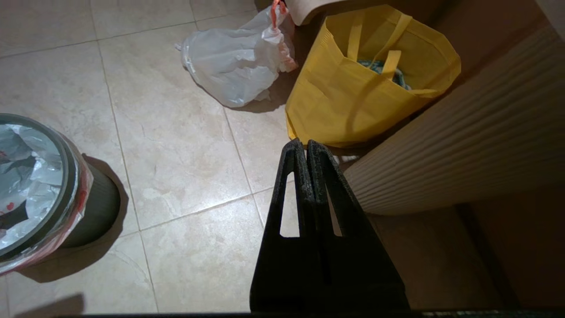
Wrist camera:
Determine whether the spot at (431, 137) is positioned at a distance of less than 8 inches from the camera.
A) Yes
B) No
B
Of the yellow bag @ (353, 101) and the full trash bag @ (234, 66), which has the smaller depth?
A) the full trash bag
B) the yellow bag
B
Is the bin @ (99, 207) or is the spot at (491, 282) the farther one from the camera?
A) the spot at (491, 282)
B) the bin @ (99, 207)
A
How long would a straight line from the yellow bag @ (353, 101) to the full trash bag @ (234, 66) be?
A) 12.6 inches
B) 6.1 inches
A
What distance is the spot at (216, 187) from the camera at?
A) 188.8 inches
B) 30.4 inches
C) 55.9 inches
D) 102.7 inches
B
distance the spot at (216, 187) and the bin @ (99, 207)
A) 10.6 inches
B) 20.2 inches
A
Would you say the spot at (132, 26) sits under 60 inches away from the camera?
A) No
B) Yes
B
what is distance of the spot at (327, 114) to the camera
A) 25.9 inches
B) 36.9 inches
A
